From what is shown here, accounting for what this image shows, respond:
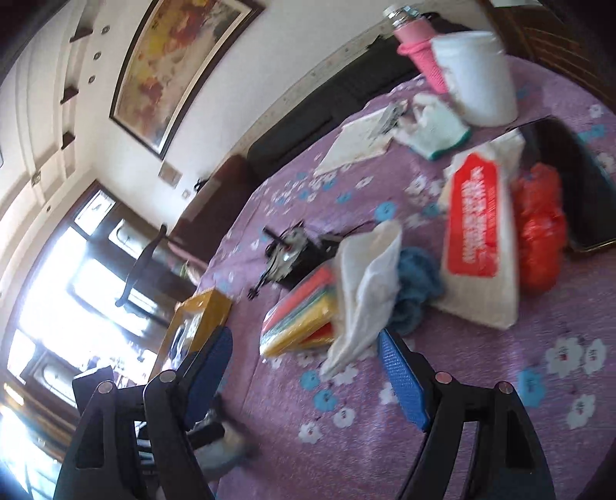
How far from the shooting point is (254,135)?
1.748 metres

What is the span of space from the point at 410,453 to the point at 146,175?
129.85 inches

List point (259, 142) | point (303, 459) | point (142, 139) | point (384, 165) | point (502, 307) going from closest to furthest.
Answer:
point (502, 307) < point (303, 459) < point (384, 165) < point (259, 142) < point (142, 139)

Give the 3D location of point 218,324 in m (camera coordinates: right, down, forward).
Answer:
(-0.142, 0.097, 0.365)

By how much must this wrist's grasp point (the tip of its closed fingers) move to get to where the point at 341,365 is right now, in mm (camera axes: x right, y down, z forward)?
(21, 22, 1)

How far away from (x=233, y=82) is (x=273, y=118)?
45.9cm

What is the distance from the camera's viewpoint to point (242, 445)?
18.4 cm

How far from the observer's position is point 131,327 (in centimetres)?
252.3

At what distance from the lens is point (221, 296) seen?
388 mm

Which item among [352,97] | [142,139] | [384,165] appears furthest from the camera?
[142,139]

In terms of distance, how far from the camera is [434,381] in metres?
0.067

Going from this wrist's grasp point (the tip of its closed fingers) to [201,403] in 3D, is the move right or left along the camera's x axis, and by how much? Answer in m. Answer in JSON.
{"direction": "left", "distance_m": 0.039}

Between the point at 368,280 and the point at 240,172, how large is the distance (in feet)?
6.428

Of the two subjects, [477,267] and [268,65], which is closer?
[477,267]

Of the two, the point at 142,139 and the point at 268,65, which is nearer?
the point at 268,65

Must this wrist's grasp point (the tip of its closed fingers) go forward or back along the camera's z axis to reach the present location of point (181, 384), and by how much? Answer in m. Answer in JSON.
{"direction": "back", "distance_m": 0.062}

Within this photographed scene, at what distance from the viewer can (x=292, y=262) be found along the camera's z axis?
8.42 inches

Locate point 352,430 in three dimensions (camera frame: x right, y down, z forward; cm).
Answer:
(3.3, 11.3, 13.0)

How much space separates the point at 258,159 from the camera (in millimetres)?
1680

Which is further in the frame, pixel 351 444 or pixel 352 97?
pixel 352 97

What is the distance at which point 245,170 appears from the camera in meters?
1.861

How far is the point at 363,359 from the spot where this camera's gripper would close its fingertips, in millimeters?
63

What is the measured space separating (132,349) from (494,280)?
4103 millimetres

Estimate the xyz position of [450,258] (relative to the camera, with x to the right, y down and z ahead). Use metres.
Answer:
(0.092, -0.004, 0.129)

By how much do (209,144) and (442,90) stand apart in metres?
2.142

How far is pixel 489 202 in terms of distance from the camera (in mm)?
99

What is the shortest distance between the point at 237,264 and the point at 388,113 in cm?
40.3
